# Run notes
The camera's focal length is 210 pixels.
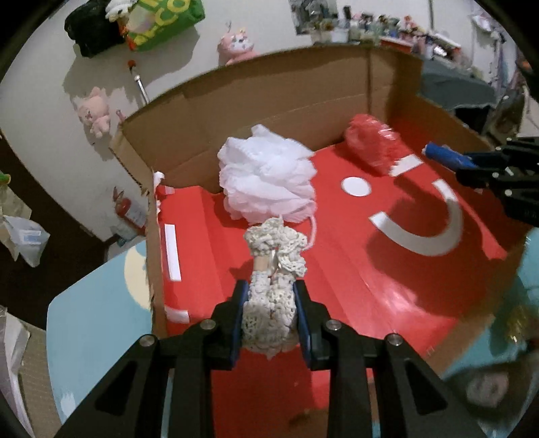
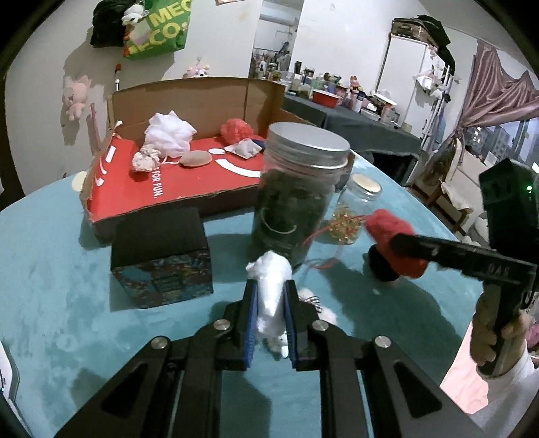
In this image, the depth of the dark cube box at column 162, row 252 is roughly 11.1 centimeters.
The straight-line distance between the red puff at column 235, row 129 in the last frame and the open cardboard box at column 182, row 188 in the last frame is 17.4 centimeters.
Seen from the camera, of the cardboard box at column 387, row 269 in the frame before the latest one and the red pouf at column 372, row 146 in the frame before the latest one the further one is the red pouf.
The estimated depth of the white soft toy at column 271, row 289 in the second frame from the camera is 11.1 centimeters.
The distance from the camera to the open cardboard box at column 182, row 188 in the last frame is 25.6 centimeters.
